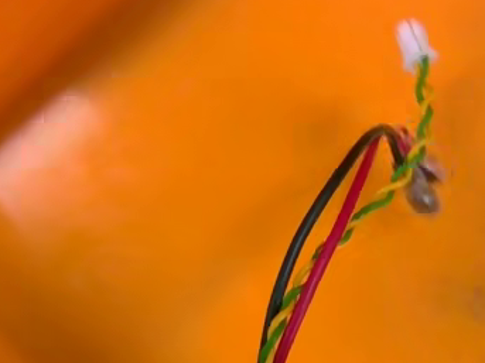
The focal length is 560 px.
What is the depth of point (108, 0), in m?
0.132
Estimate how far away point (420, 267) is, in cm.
16.5
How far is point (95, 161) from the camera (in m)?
0.157
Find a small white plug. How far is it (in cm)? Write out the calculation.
Pixel: (412, 40)
Opposite edges: (401, 21), (419, 59)
Apparent size = √((419 − 401)² + (59 − 21)²) = 42 px
Physical size ≈ 1.0 cm
Depth = focal length × physical size / apparent size = 560 × 1.0 / 42 = 13.3 cm
